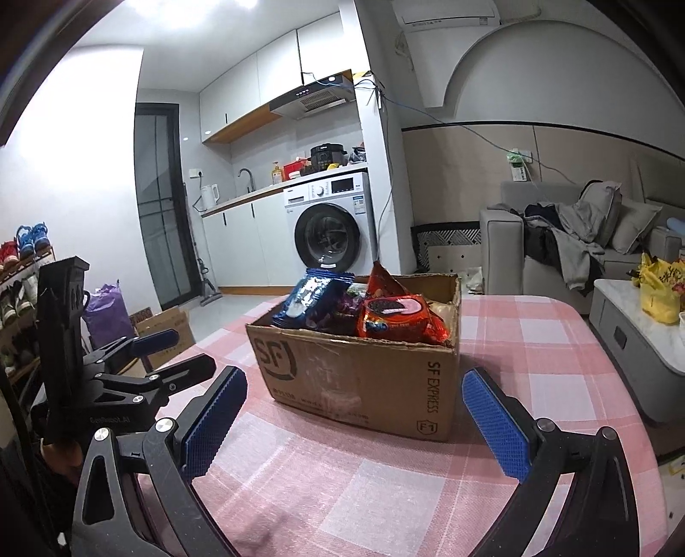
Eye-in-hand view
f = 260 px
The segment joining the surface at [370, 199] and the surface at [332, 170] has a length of 1.2 feet.
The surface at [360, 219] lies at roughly 6.1 feet from the camera.
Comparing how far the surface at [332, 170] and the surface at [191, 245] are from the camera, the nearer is the surface at [332, 170].
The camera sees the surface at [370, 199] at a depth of 6.1 feet.
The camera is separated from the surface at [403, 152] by 6.7 feet.
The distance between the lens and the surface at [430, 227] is 7.4 feet.
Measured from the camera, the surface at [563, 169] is 5.1 feet away.
